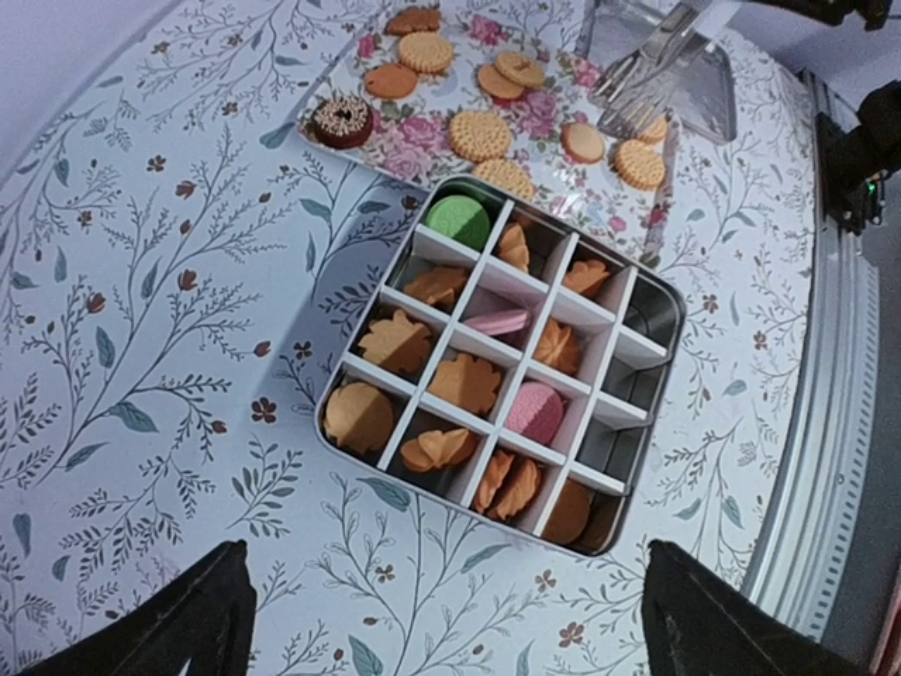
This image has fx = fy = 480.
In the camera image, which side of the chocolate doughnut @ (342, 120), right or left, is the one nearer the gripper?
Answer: right
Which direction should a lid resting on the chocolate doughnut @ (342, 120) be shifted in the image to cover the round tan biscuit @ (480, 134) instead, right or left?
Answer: right
